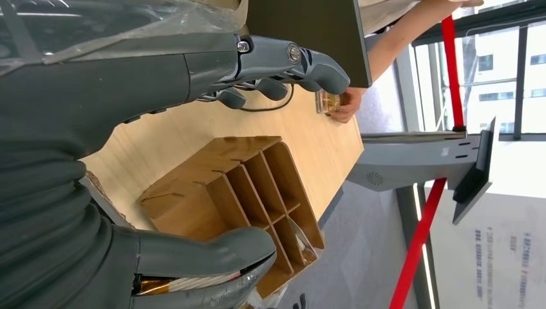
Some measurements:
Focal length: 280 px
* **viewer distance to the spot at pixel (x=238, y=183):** 0.3 m.
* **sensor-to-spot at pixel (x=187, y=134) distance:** 0.3 m.
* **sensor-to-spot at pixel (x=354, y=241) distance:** 2.1 m.
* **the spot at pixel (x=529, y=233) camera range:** 2.4 m.
